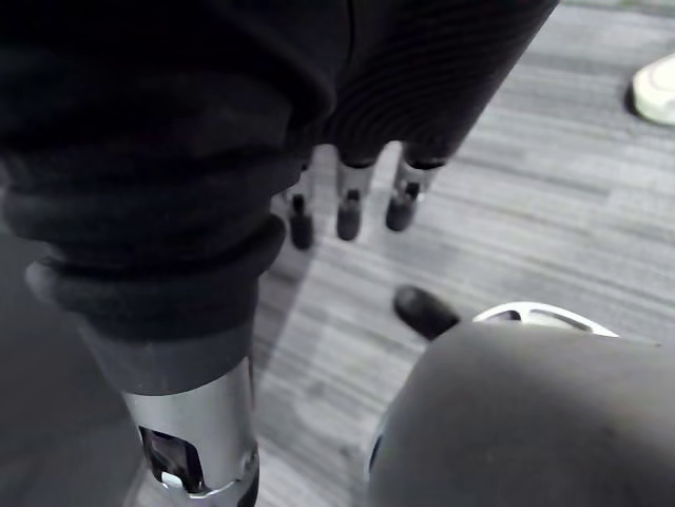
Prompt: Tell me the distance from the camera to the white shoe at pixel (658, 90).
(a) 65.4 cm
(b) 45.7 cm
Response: b

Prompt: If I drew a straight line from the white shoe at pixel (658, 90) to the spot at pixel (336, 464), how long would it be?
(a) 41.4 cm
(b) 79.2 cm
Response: b

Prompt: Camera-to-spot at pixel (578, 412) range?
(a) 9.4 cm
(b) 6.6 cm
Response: a

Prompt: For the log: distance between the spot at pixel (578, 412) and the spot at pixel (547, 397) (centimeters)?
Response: 0.8 cm

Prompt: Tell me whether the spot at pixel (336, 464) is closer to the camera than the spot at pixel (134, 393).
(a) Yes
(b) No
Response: b

